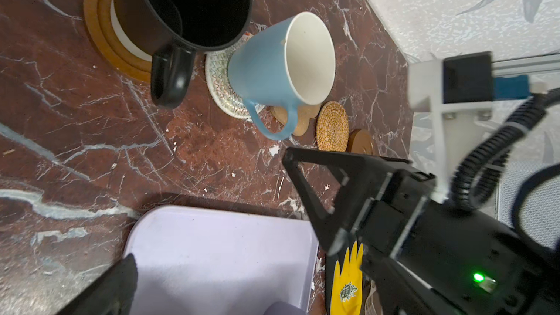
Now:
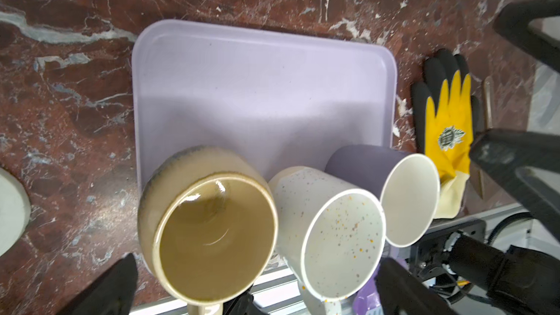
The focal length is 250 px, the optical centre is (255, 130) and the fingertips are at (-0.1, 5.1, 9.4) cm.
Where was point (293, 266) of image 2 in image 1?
out of view
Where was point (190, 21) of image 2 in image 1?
[185, 206]
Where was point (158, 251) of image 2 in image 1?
out of view
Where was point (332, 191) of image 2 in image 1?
out of view
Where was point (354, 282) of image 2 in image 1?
out of view
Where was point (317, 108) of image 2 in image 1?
[260, 270]
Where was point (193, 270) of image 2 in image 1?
out of view
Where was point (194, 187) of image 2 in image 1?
out of view
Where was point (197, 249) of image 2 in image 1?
out of view
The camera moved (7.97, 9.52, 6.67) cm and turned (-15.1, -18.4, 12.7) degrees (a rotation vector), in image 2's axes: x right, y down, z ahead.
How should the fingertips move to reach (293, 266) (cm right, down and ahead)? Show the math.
Match in image 1: out of view, so can't triangulate
Estimated depth ≈ 20.1 cm
Right of the camera ≈ 3.0 cm
Down from the camera ≈ 10.2 cm
From the fingertips = (right, down, depth) − fingertips = (3.0, 10.2, 20.1) − (-0.1, 5.1, 9.4) = (3.1, 5.1, 10.7) cm
Would closing now pinch that exact spot? no
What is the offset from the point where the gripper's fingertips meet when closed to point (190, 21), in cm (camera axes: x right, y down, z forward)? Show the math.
Match in image 1: (185, 206)
Lens distortion: small, but non-square pixels can throw off triangulation
Estimated depth ≈ 21.4 cm
Right of the camera ≈ -5.6 cm
Down from the camera ≈ -8.7 cm
From the fingertips = (right, down, depth) − fingertips = (-5.6, -8.7, 21.4) − (-0.1, 5.1, 9.4) = (-5.5, -13.8, 12.0) cm
Would closing now pinch that exact spot? no
